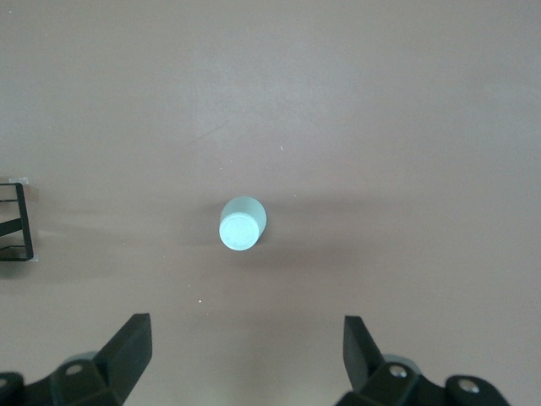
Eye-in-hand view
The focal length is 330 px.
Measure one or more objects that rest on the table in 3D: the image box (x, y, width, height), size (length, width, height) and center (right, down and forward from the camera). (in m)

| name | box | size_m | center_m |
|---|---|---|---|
| light blue cup | [219, 196, 48, 54] | [0.064, 0.062, 0.087] | [-0.039, 0.027, 0.501] |

